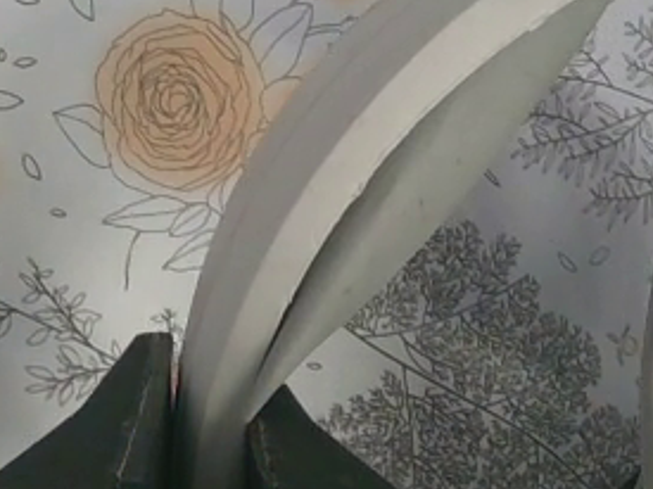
the spot at (36, 316) camera range = 0.190 meters
the spot at (575, 373) depth (from camera) = 0.272 meters
nearest to cam (the spot at (400, 46)|the spot at (110, 295)) = The spot at (400, 46)
shallower of the spot at (245, 430) and the spot at (46, 466) = The spot at (46, 466)
the spot at (70, 176) z-depth = 0.192 meters
